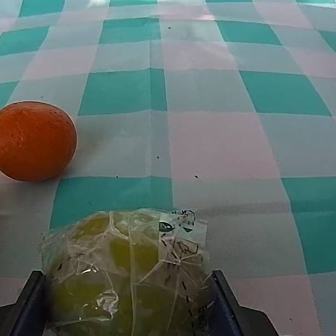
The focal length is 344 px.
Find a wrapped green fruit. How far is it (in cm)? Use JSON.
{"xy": [127, 304], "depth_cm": 9.2}
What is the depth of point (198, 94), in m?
0.22
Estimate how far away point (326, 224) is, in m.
0.14
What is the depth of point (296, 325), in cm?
11.4
